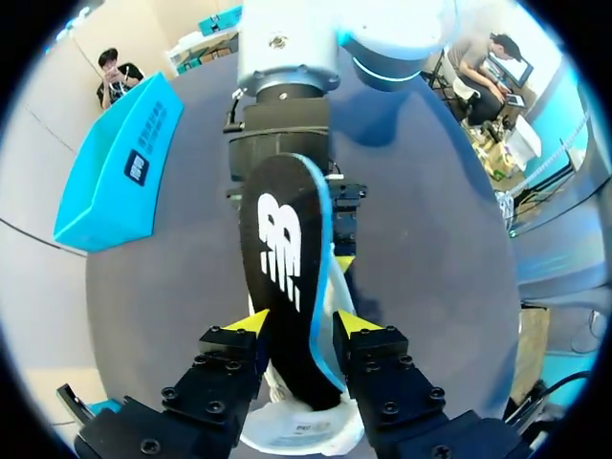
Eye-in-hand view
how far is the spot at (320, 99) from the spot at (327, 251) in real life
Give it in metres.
0.118 metres.
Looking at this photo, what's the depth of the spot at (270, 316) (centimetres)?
11.6 centimetres.
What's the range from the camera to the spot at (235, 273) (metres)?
0.258 metres.
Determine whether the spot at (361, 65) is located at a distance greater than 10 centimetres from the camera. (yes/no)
Yes.
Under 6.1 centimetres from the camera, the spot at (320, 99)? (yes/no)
No.
